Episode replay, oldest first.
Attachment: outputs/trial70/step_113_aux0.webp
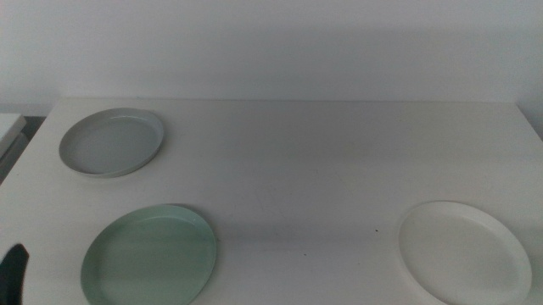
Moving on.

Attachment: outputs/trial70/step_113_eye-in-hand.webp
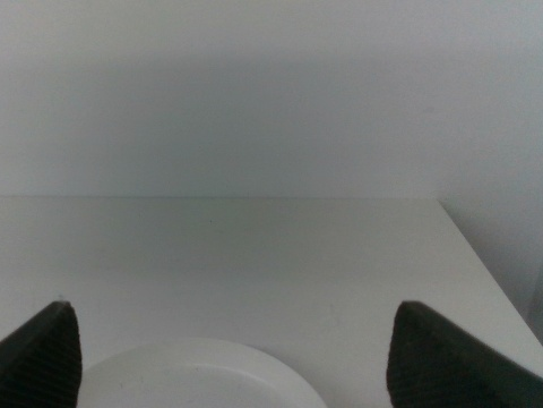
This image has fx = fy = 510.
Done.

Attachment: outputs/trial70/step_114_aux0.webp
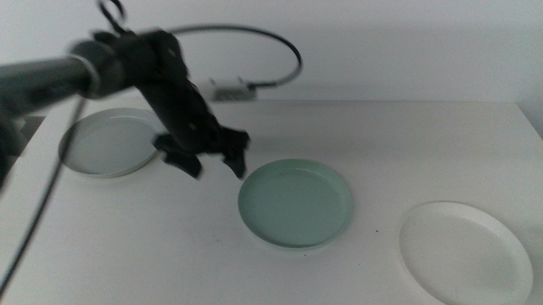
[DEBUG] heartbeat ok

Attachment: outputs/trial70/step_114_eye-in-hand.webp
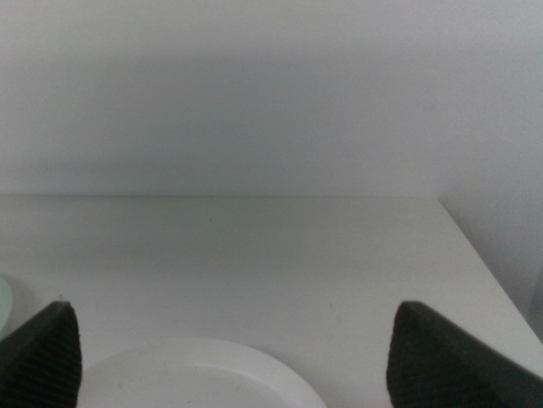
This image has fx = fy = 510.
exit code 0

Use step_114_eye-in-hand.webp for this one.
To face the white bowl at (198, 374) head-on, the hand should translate 12 millimeters to the left and 166 millimeters down.
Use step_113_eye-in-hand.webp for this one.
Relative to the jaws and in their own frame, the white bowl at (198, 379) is 12 millimeters to the left, 168 millimeters down and 197 millimeters forward.
